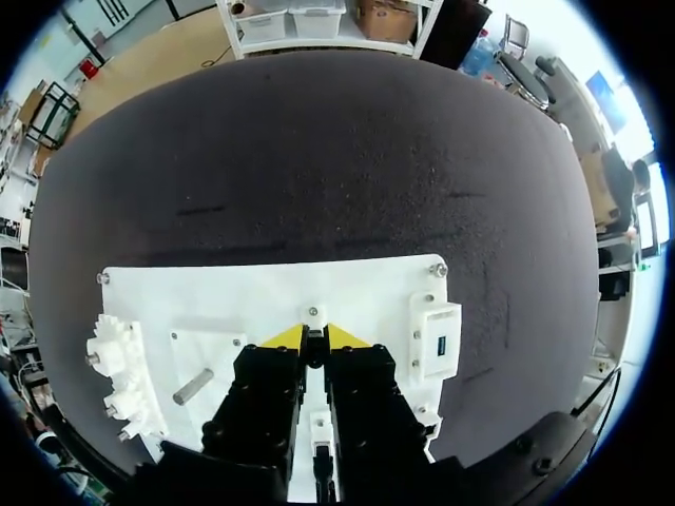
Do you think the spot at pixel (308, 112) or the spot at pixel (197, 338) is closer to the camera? the spot at pixel (197, 338)
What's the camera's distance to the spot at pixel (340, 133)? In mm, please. approx. 156 millimetres
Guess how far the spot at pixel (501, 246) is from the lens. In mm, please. approx. 150 millimetres
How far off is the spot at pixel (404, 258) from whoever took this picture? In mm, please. approx. 138 millimetres
